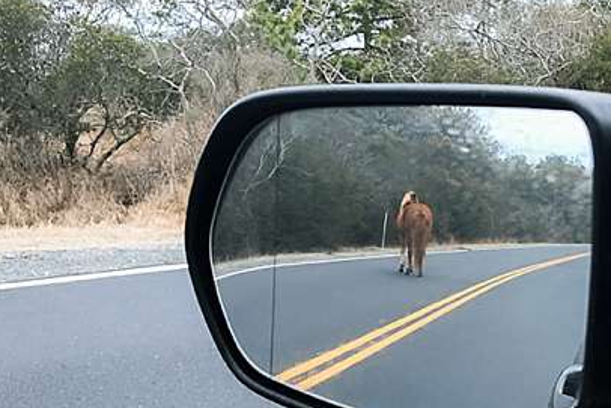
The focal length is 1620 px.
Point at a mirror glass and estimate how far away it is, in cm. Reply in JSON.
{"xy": [413, 259], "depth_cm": 74.1}
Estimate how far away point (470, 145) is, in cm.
73.6
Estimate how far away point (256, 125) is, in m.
0.777
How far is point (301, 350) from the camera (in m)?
0.793
